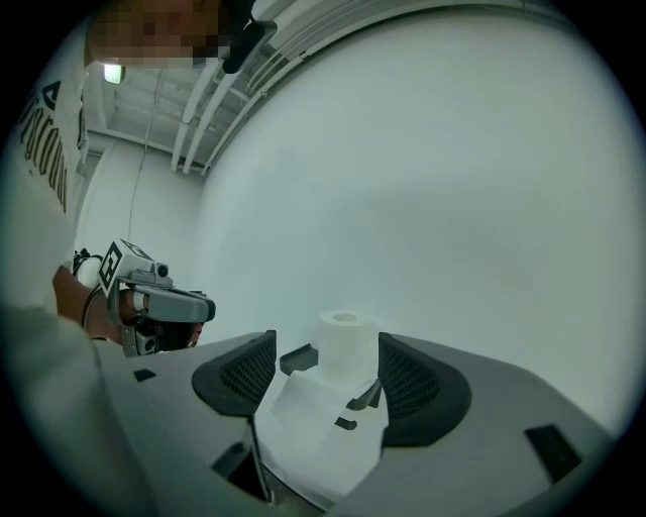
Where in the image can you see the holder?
(298,356)

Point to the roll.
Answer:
(347, 345)

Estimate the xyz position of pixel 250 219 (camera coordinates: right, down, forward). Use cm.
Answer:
(-30.3, -15.4, 58.2)

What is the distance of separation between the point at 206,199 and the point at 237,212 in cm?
114.1

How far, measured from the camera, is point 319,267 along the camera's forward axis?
1.131 feet

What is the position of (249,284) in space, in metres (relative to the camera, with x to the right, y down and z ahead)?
(-0.276, 0.101, 0.526)

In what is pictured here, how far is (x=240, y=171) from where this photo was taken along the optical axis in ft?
2.554

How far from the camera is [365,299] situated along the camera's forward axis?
0.893 feet

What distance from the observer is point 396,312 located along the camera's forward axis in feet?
0.778

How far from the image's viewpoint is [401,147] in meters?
0.259

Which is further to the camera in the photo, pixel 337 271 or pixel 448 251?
pixel 337 271

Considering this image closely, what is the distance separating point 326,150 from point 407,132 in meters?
0.219

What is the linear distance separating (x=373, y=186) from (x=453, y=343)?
0.319 meters

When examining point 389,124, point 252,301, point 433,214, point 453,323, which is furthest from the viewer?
point 252,301

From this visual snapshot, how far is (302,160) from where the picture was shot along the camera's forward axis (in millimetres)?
439

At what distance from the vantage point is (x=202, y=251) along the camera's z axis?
110.4 cm

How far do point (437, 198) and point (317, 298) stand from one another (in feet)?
1.018

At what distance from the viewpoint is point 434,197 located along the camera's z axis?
0.719 feet
